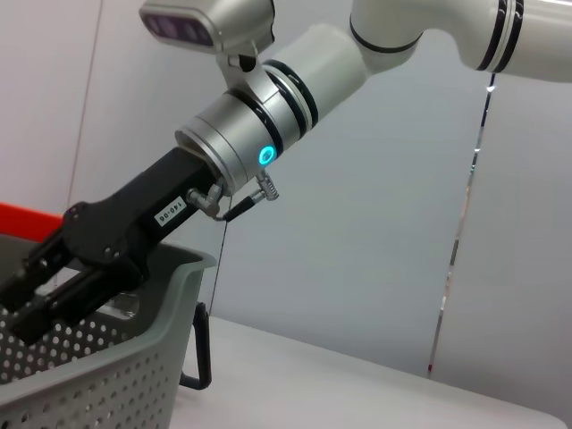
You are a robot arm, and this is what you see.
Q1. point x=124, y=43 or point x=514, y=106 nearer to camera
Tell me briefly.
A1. Should be point x=124, y=43.

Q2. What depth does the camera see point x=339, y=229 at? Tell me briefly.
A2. Somewhere near 91.6 cm.

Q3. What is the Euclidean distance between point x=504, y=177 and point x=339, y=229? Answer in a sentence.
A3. It comes to 27.1 cm.

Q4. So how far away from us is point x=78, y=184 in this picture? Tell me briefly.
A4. 71.2 cm or so.

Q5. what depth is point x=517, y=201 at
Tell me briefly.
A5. Around 85.6 cm.

